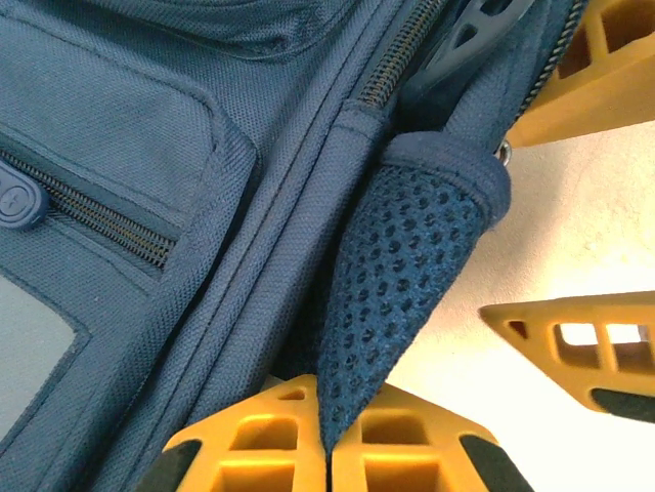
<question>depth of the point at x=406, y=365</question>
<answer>0.179m</answer>
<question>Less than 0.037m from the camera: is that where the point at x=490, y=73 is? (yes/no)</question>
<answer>No</answer>
